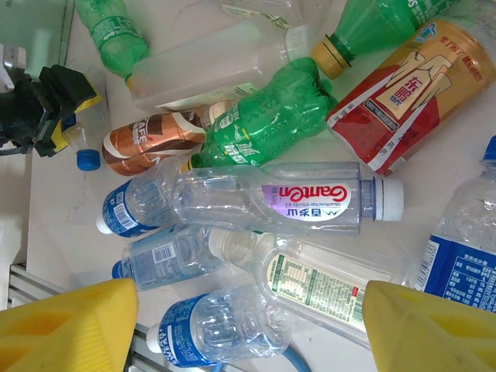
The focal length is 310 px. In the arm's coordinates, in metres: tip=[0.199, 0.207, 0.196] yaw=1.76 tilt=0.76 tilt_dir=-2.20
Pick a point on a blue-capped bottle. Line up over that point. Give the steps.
Blue-capped bottle: at (457, 273)
Where the gripper would land: (372, 240)
Error right in the picture ~ 0.055 m
Error up in the picture ~ -0.010 m
Picture right, in the arm's axes = (cos(yaw), sin(yaw)) = (cos(1.76), sin(1.76)) = (-0.188, 0.982)
Picture up, in the arm's axes = (-sin(yaw), cos(yaw)) = (-0.982, -0.188)
Move = error right * picture right + error up * picture up = 0.055 * (-0.188, 0.982) + (-0.010) * (-0.982, -0.188) = (-0.001, 0.056) m
New position = tip + move = (0.199, 0.207) + (-0.001, 0.056) = (0.198, 0.263) m
Distance to move = sqrt((-0.001)**2 + 0.056**2) = 0.056 m
Already lined up (within 0.02 m)? 0.056 >= 0.02, so no
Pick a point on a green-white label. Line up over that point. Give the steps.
Green-white label: at (111, 27)
Where the gripper would land: (372, 240)
Error right in the picture ~ -0.287 m
Error up in the picture ~ 0.245 m
Picture right, in the arm's axes = (cos(yaw), sin(yaw)) = (cos(1.76), sin(1.76)) = (-0.188, 0.982)
Picture up, in the arm's axes = (-sin(yaw), cos(yaw)) = (-0.982, -0.188)
Move = error right * picture right + error up * picture up = -0.287 * (-0.188, 0.982) + 0.245 * (-0.982, -0.188) = (-0.187, -0.328) m
New position = tip + move = (0.199, 0.207) + (-0.187, -0.328) = (0.012, -0.121) m
Distance to move = sqrt((-0.187)**2 + (-0.328)**2) = 0.378 m
Already lined up (within 0.02 m)? 0.378 >= 0.02, so no
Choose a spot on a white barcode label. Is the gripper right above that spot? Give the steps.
White barcode label: at (164, 252)
Where the gripper would land: (372, 240)
Error right in the picture ~ -0.184 m
Error up in the picture ~ -0.019 m
Picture right, in the arm's axes = (cos(yaw), sin(yaw)) = (cos(1.76), sin(1.76)) = (-0.188, 0.982)
Picture up, in the arm's axes = (-sin(yaw), cos(yaw)) = (-0.982, -0.188)
Move = error right * picture right + error up * picture up = -0.184 * (-0.188, 0.982) + (-0.019) * (-0.982, -0.188) = (0.053, -0.177) m
New position = tip + move = (0.199, 0.207) + (0.053, -0.177) = (0.252, 0.030) m
Distance to move = sqrt(0.053**2 + (-0.177)**2) = 0.185 m
Lined up (within 0.02 m)? 0.185 >= 0.02, so no
